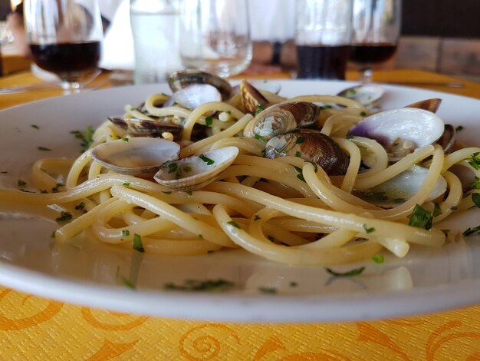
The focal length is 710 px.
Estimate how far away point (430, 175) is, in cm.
44.3
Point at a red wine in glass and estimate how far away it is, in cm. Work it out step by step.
Location: (67, 57)
Edge pixels: (33, 57), (99, 57)
Apparent size = 99 - 33 = 66 px
Actual size: about 7.0 cm
Distance = focal length * actual size / apparent size = 710 * 7.0 / 66 = 75.3 cm
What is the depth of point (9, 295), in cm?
41.3
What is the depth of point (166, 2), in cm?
81.9
